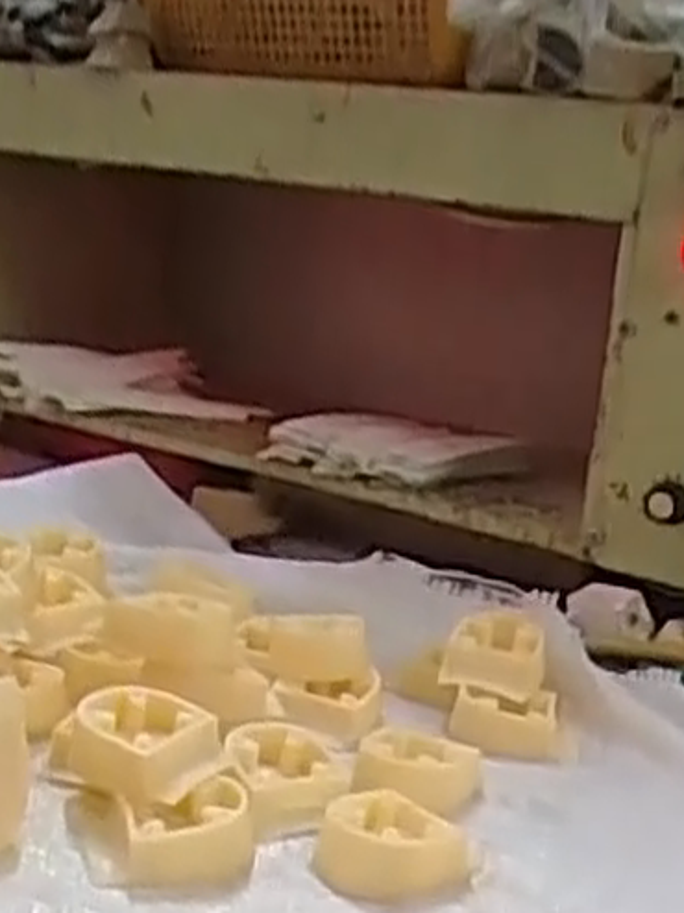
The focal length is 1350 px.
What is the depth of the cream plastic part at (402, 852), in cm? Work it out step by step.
Opposite edges: (313, 852), (472, 851)
Real span ≈ 6.1 cm
Span in the image = √((472 − 313)² + (852 − 851)²) = 159 px
Depth = focal length × real span ÷ span in the image = 1350 × 6.1 ÷ 159 = 51.8 cm
